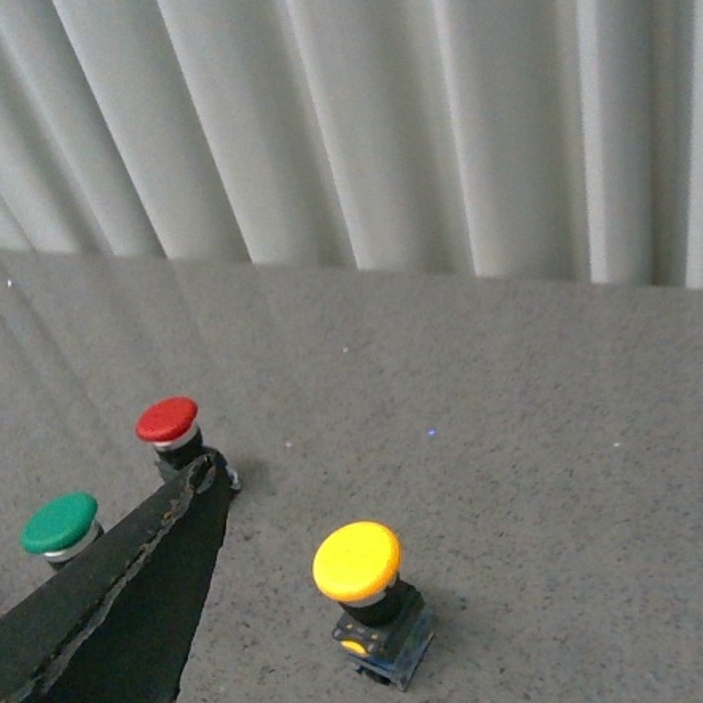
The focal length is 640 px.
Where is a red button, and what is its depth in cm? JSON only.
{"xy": [169, 416], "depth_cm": 39.4}
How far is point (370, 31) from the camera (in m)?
0.560
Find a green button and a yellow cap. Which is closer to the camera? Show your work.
Green button: pixel (59, 523), depth: about 32.9 cm
Yellow cap: pixel (357, 558), depth: about 27.5 cm
Depths: 27.5 < 32.9
Answer: yellow cap
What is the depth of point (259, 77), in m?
0.634
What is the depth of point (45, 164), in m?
0.843
